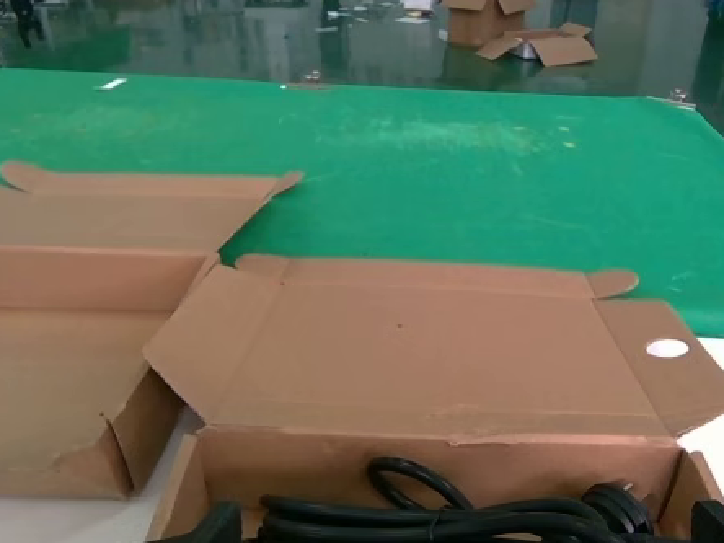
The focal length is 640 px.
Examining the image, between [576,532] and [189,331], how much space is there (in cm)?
23.8

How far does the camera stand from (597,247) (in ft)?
1.731

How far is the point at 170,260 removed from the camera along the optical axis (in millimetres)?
478

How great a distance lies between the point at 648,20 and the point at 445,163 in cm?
456.9

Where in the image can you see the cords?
(460,530)

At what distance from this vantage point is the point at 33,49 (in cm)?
382.0

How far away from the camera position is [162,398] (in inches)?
14.73

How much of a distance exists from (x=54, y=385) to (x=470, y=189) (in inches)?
15.67

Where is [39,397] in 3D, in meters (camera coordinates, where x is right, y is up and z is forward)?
(-0.200, -0.078, 0.420)

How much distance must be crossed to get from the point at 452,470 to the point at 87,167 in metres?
0.565

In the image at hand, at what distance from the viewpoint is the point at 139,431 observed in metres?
0.349

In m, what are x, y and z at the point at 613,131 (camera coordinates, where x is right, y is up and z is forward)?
(0.315, 0.176, 0.769)

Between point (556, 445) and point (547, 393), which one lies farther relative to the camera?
point (547, 393)

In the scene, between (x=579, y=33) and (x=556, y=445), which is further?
(x=579, y=33)

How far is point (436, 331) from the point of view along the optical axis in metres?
0.408

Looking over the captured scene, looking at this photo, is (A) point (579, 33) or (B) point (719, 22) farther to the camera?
(B) point (719, 22)

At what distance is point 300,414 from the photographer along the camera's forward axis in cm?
33.1

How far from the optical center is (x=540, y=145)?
0.733m
